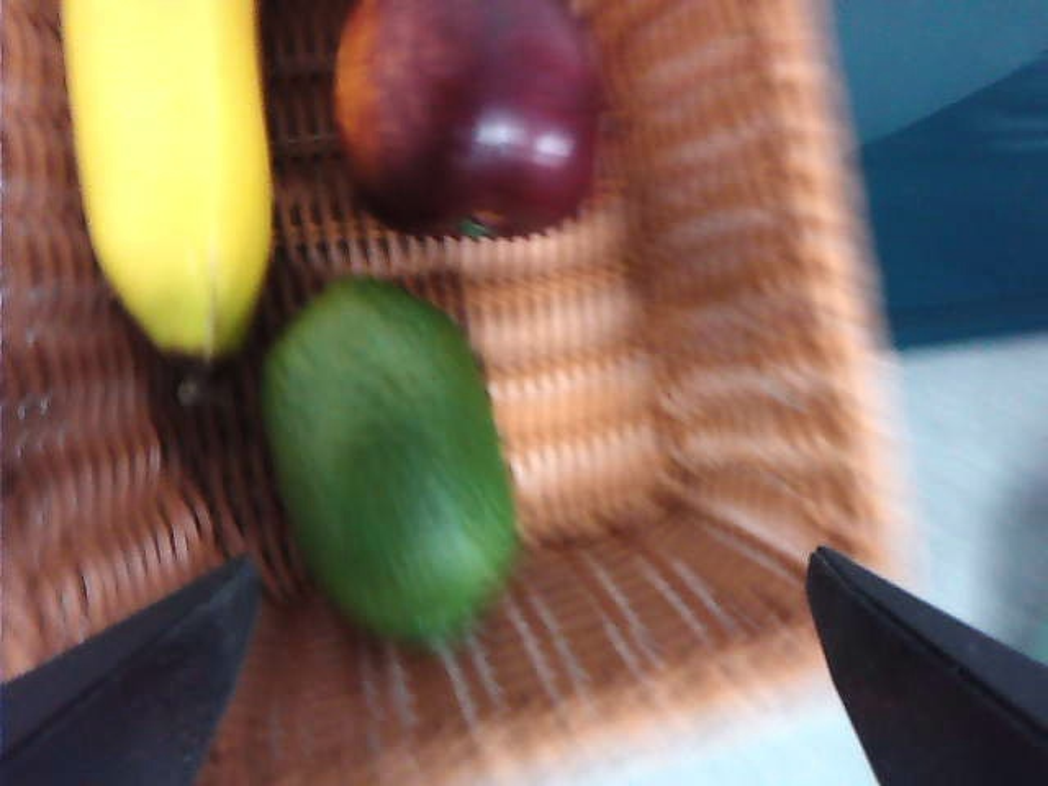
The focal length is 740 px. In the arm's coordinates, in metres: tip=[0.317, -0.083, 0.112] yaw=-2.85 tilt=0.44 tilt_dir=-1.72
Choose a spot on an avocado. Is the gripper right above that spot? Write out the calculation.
Avocado: pixel (387, 459)
Where the gripper would land: (503, 535)
Gap right in the image ~ -0.025 m
Gap up in the image ~ 0.017 m
Image right, in the arm's axes = (cos(yaw), sin(yaw)) = (cos(-2.85), sin(-2.85)) = (-0.958, -0.287)
Image up, in the arm's axes = (-sin(yaw), cos(yaw)) = (0.287, -0.958)
Move = gap right * image right + gap up * image up = -0.025 * (-0.958, -0.287) + 0.017 * (0.287, -0.958) = (0.029, -0.009) m
New position = tip + move = (0.317, -0.083) + (0.029, -0.009) = (0.346, -0.092) m
Length of the move = sqrt(0.029**2 + (-0.009)**2) = 0.030 m
Lined up (within 0.02 m)? 0.030 >= 0.02, so no
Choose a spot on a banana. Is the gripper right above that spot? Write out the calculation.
Banana: pixel (166, 166)
Where the gripper would land: (503, 535)
Gap right in the image ~ -0.069 m
Gap up in the image ~ 0.078 m
Image right, in the arm's axes = (cos(yaw), sin(yaw)) = (cos(-2.85), sin(-2.85)) = (-0.958, -0.287)
Image up, in the arm's axes = (-sin(yaw), cos(yaw)) = (0.287, -0.958)
Move = gap right * image right + gap up * image up = -0.069 * (-0.958, -0.287) + 0.078 * (0.287, -0.958) = (0.088, -0.055) m
New position = tip + move = (0.317, -0.083) + (0.088, -0.055) = (0.405, -0.138) m
Length of the move = sqrt(0.088**2 + (-0.055)**2) = 0.104 m
Lined up (within 0.02 m)? 0.104 >= 0.02, so no
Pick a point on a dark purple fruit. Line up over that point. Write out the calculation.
Dark purple fruit: pixel (475, 107)
Where the gripper would land: (503, 535)
Gap right in the image ~ -0.008 m
Gap up in the image ~ 0.089 m
Image right, in the arm's axes = (cos(yaw), sin(yaw)) = (cos(-2.85), sin(-2.85)) = (-0.958, -0.287)
Image up, in the arm's axes = (-sin(yaw), cos(yaw)) = (0.287, -0.958)
Move = gap right * image right + gap up * image up = -0.008 * (-0.958, -0.287) + 0.089 * (0.287, -0.958) = (0.033, -0.083) m
New position = tip + move = (0.317, -0.083) + (0.033, -0.083) = (0.350, -0.166) m
Length of the move = sqrt(0.033**2 + (-0.083)**2) = 0.089 m
Lined up to begin with (within 0.02 m)? 0.089 >= 0.02, so no
